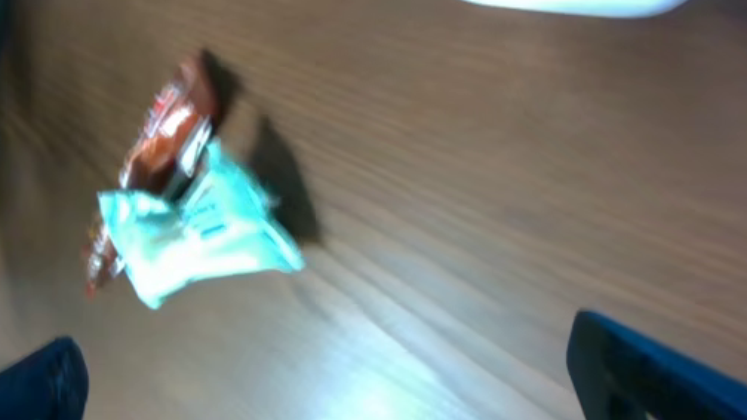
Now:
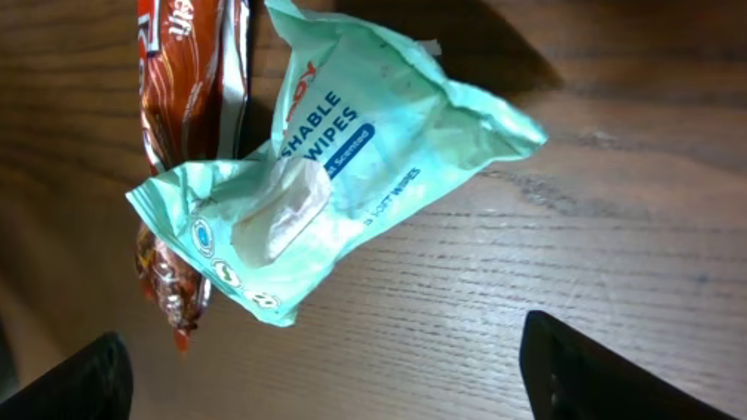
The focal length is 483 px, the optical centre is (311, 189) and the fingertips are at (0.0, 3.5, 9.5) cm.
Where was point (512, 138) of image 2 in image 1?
[285, 261]
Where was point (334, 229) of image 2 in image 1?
[192, 264]
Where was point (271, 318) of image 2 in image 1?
[147, 300]
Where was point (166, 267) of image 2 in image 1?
[102, 244]
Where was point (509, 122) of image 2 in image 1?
[287, 253]
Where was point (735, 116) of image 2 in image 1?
[378, 293]
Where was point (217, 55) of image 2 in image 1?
[183, 149]
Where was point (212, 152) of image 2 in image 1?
[159, 192]
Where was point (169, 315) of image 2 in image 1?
[90, 272]
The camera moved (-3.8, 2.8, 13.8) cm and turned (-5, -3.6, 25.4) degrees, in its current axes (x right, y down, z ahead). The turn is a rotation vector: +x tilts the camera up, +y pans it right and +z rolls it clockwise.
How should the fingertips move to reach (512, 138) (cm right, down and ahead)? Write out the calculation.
Match in image 1: (285, 261)
Lens distortion: small
Without the rotation = (285, 261) rotated by (5, 3.6, -25.4) degrees = (338, 217)
Shift in x = 338 − 512 = -174 px
Pixels from centre = 338 − 311 = 27 px
Depth = (focal length × move right − pixels from centre × move ahead) / shift = (483 × (-3.8) − 27 × 13.8) / (-174) = (-1835.4 − 372.6) / (-174) = -2208 / (-174) = 12.7 cm
Right of the camera = (x − centre x) × depth / focal length = (512 − 311) × 12.7 / 483 = 5.3 cm
Down from the camera = (y − centre y) × depth / focal length = (138 − 189) × 12.7 / 483 = -1.3 cm
Offset = (right, down, depth) − fingertips = (5.3, -1.3, 12.7) − (0.0, 3.5, 9.5) = (5.3, -4.8, 3.2) cm
Would the fingertips close on that exact spot? no
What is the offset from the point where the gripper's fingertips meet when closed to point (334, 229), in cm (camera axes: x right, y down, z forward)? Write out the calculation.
Match in image 1: (192, 264)
Lens distortion: small
Without the rotation = (192, 264) rotated by (5, 3.6, -25.4) degrees = (257, 258)
Shift in x = 257 − 334 = -77 px
Pixels from centre = 257 − 311 = -54 px
Depth = (focal length × move right − pixels from centre × move ahead) / shift = (483 × (-3.8) − (-54) × 13.8) / (-77) = (-1835.4 − (-745.2)) / (-77) = -1090.2 / (-77) = 14.2 cm
Right of the camera = (x − centre x) × depth / focal length = (334 − 311) × 14.2 / 483 = 0.7 cm
Down from the camera = (y − centre y) × depth / focal length = (229 − 189) × 14.2 / 483 = 1.2 cm
Offset = (right, down, depth) − fingertips = (0.7, 1.2, 14.2) − (0.0, 3.5, 9.5) = (0.7, -2.3, 4.7) cm
Would the fingertips close on that exact spot? no
